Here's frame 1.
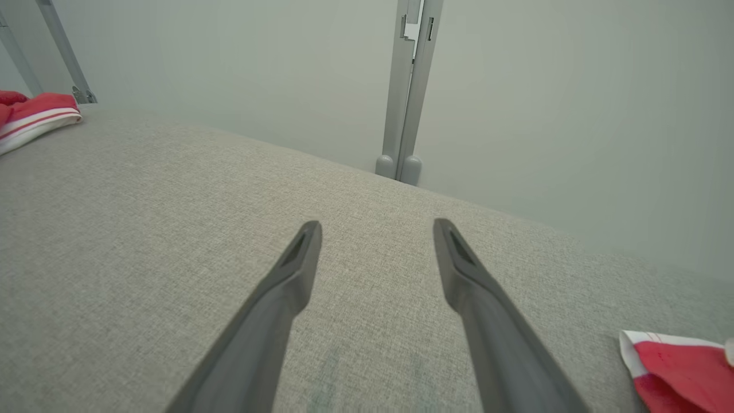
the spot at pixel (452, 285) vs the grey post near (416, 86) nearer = The spot at pixel (452, 285)
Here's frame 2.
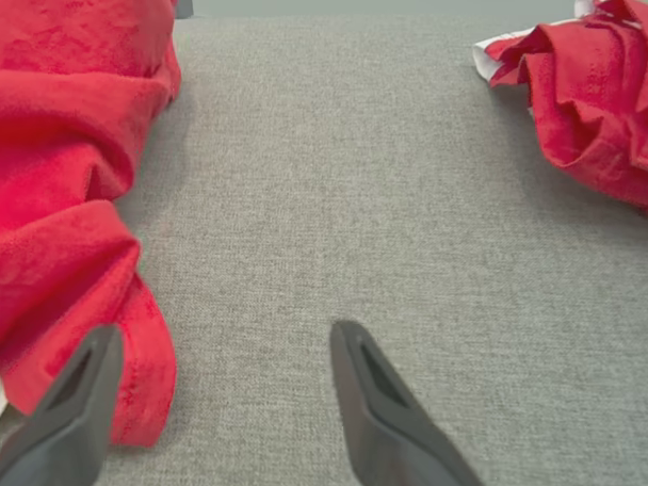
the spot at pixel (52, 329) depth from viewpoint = 5.9 inches
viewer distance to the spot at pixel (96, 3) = 7.6 inches
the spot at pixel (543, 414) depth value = 6.7 inches
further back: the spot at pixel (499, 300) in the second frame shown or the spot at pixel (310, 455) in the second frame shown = The spot at pixel (499, 300) in the second frame shown
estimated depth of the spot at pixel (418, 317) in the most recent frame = 7.4 inches
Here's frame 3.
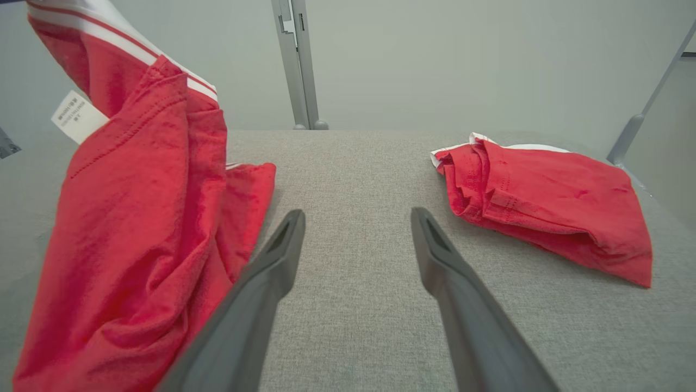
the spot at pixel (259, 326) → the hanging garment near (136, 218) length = 5.7 inches
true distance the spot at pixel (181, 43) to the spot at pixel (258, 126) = 10.2 inches
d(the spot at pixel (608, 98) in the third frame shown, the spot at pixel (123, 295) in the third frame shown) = 40.3 inches
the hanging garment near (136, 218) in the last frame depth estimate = 6.3 inches
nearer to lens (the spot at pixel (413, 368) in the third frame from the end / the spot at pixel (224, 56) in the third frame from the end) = The spot at pixel (413, 368) in the third frame from the end
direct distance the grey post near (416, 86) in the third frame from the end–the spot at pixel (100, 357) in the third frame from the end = 21.3 inches
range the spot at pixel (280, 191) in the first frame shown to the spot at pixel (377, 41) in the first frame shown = 14.5 inches
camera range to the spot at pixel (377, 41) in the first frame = 19.4 inches
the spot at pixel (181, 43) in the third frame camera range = 24.7 inches
